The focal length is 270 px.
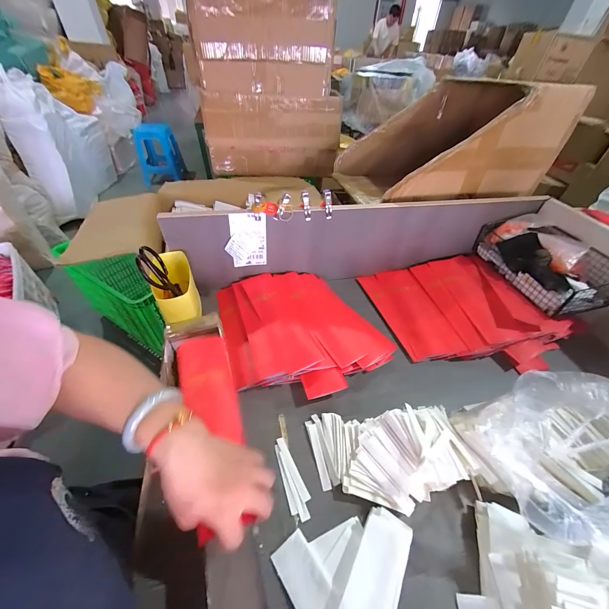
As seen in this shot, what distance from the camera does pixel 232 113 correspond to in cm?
100.5

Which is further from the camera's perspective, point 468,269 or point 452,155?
point 468,269

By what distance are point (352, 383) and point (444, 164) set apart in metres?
0.548

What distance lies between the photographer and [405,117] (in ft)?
2.810

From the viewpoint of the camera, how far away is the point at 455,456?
1.243 feet

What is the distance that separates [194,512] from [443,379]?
475 millimetres

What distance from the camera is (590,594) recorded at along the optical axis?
0.275 meters

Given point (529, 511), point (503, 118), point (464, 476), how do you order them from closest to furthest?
1. point (529, 511)
2. point (464, 476)
3. point (503, 118)

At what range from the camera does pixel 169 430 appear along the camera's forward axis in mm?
267

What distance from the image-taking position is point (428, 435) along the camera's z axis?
15.45 inches

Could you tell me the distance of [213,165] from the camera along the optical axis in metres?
1.125

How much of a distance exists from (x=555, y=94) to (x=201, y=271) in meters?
0.887

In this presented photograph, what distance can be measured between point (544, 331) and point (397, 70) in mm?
2455

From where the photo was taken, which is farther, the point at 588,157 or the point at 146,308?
the point at 588,157

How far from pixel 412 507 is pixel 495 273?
1.945 ft

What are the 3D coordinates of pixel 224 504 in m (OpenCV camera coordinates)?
(-0.079, 0.199, 0.264)

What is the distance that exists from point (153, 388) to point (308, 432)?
0.254m

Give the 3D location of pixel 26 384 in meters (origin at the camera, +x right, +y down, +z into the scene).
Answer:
(-0.253, 0.073, 0.242)

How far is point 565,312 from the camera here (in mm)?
582

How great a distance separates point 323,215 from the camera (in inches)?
22.99

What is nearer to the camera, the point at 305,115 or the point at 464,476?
the point at 464,476

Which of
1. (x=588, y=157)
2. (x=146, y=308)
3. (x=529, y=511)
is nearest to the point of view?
(x=529, y=511)

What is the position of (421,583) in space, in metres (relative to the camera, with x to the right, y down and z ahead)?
(0.142, 0.338, 0.322)
